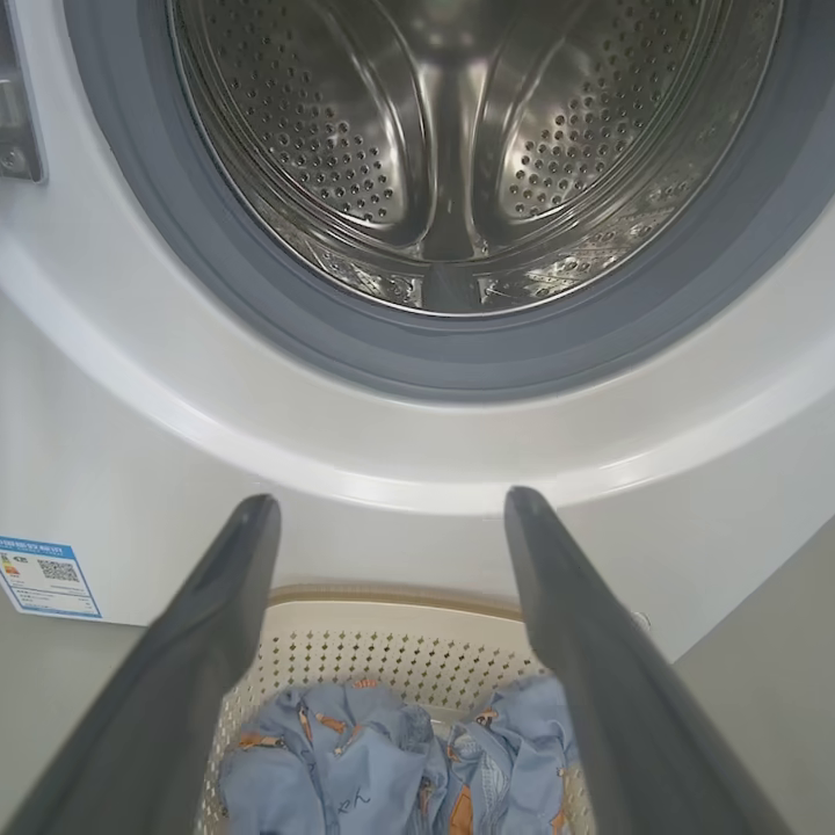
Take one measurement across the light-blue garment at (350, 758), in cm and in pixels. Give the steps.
Real span ≈ 14.8 cm
Opposite edges: (224, 758), (444, 758)
Span in the image = 444 - 224 = 220 px
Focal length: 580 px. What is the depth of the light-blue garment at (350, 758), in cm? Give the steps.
Depth = focal length × real span / span in the image = 580 × 14.8 / 220 = 39.0 cm
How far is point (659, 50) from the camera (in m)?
0.479
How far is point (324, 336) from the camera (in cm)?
29.3
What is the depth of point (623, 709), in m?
0.069
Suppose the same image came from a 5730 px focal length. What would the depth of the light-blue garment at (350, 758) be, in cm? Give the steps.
Depth = focal length × real span / span in the image = 5730 × 14.8 / 220 = 385.5 cm
